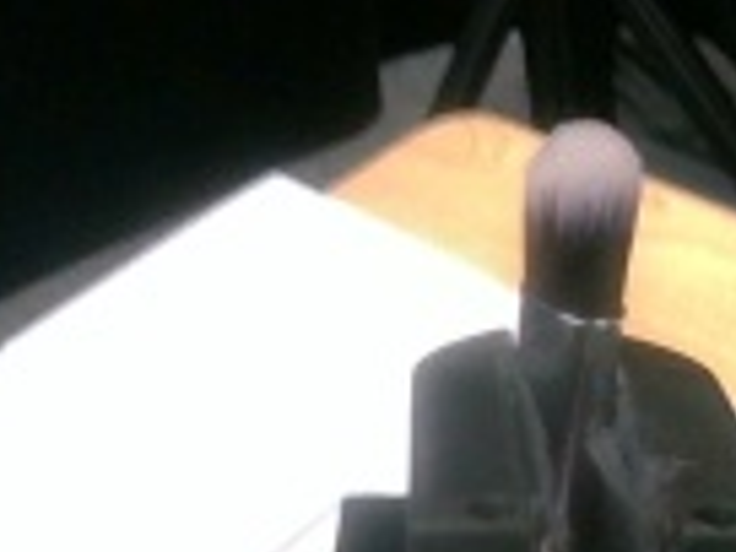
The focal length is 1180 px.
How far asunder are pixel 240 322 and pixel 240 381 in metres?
0.030

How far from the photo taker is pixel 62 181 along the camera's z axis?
125.9cm

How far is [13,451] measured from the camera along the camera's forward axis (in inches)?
14.60

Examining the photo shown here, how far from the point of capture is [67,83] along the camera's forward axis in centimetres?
121.0

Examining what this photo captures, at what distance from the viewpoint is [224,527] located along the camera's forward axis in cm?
32.8

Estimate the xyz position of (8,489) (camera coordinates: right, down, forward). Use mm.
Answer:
(-108, 65, 357)

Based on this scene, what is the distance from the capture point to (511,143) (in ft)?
1.604

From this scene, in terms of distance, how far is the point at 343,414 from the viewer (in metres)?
0.355

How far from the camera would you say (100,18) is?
3.939 ft

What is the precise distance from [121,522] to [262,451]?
0.148ft

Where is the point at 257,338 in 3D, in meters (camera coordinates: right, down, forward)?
(-0.036, 0.021, 0.391)

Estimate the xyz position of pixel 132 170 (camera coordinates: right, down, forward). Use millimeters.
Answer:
(-252, -111, 1304)

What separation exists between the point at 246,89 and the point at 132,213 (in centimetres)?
18.7

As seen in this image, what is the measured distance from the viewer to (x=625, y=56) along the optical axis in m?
1.501

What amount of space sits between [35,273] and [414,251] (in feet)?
3.119

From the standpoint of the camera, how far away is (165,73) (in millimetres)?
1271
